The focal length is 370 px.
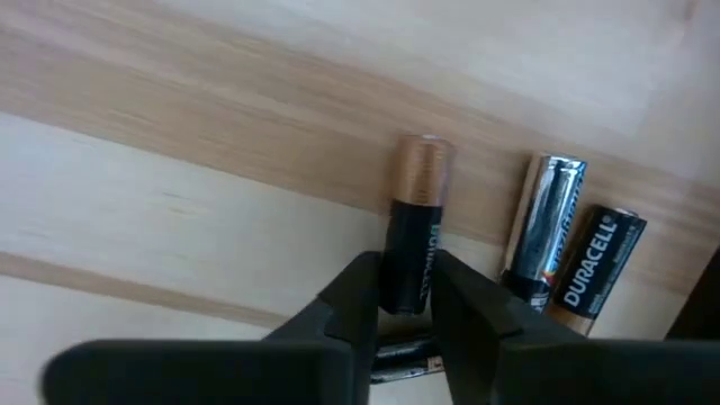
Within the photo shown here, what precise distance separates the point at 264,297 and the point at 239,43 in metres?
0.068

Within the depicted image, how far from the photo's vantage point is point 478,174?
10.2 cm

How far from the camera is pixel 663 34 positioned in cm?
9.6

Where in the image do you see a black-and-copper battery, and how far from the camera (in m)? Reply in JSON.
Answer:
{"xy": [413, 226], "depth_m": 0.091}

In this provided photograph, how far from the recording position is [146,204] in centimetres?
9.4

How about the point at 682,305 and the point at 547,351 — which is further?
the point at 682,305

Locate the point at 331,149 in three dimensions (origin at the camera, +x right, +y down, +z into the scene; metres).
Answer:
(-0.008, -0.015, 0.096)

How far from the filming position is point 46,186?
0.296 feet

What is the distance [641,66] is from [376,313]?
98mm

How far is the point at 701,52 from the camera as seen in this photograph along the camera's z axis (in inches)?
3.90

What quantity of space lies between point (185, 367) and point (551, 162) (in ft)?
0.296

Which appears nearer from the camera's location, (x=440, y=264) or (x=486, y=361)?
(x=486, y=361)

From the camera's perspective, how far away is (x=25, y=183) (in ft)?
0.294

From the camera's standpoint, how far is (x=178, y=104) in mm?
88

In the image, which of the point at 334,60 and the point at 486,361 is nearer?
the point at 486,361

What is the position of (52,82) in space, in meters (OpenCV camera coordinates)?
(-0.072, -0.029, 0.084)

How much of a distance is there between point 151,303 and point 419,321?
78 mm

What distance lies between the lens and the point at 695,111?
0.340 feet
